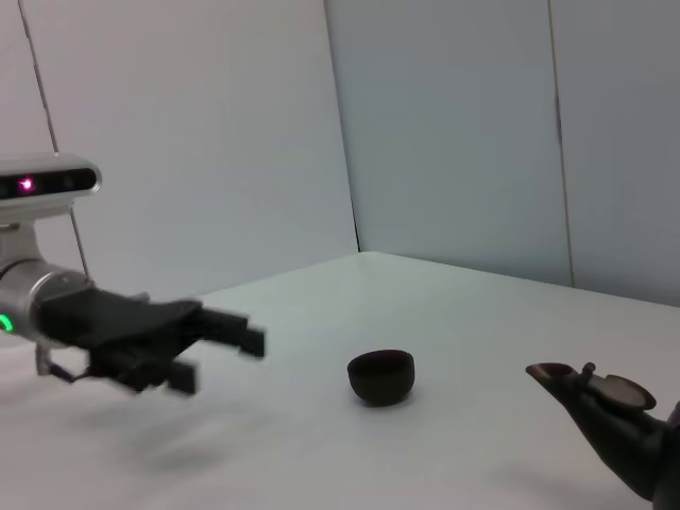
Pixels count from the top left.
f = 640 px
teacup (x, y) - x=381, y=376
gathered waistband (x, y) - Not in this picture.
lens-to-pixel x=70, y=112 distance - 30.4 inches.
camera range to pixel x=37, y=379 - 25.4 inches.
